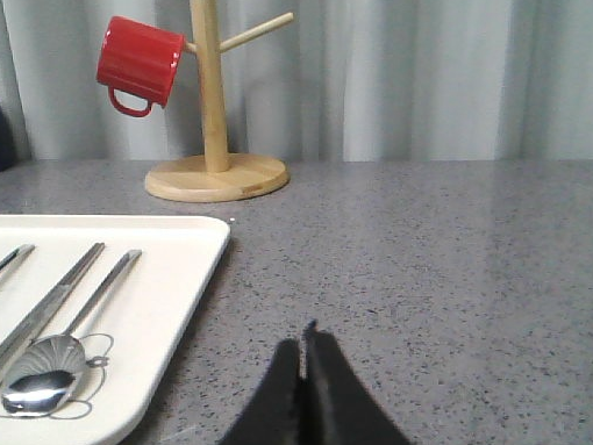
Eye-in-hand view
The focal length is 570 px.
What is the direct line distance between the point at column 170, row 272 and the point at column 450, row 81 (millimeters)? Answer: 403 mm.
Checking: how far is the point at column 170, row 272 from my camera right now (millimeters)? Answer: 397 mm.
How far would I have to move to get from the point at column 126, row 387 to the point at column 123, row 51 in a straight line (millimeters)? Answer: 335 mm.
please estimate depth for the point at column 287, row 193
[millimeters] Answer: 556 mm.
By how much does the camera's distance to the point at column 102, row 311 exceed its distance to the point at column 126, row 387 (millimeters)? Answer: 69 mm.
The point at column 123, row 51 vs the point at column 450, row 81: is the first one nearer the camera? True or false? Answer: True.
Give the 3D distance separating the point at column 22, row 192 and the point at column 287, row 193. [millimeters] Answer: 266 mm.
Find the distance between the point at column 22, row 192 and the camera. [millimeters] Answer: 576 mm.
